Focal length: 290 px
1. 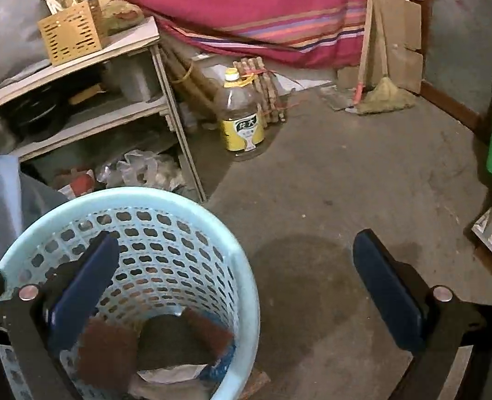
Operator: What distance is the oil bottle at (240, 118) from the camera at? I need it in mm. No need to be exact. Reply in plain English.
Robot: Its depth is about 968 millimeters.
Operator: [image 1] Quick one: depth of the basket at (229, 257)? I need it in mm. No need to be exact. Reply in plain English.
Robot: Around 215 millimeters.
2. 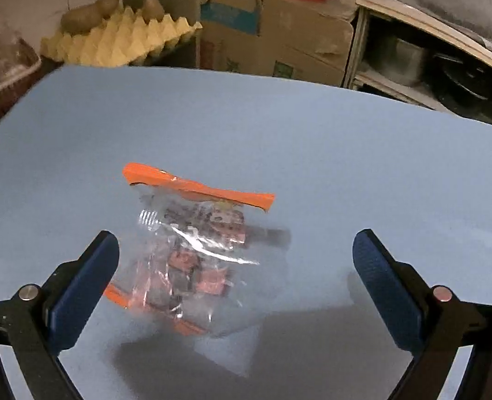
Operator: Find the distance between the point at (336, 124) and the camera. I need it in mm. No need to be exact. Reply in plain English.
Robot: 266 millimeters, roughly.
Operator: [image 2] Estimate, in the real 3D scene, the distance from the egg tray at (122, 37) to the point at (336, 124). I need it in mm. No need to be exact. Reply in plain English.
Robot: Just about 490 millimeters.
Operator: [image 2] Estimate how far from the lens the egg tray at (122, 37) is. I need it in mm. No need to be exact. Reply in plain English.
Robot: I'd estimate 490 millimeters.
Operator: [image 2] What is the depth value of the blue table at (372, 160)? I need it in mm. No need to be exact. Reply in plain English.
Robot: It's about 242 millimeters away.
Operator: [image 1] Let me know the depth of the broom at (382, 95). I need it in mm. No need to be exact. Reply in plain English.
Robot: That's 1174 millimeters.
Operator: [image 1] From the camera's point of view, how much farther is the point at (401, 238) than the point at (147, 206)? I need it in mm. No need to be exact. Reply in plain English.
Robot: It's 498 millimeters farther away.
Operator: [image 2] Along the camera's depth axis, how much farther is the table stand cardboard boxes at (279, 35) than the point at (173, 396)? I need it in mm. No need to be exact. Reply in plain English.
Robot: I'd say 390 millimeters.
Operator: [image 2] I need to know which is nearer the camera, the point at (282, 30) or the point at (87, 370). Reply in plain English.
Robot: Going with the point at (87, 370).
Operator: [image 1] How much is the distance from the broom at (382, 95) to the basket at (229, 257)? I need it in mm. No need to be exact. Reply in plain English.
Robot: approx 1271 millimeters
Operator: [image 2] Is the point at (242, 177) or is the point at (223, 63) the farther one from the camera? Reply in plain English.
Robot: The point at (223, 63) is deeper.
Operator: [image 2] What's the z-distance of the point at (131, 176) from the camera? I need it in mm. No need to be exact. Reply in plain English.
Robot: I'd say 153 millimeters.
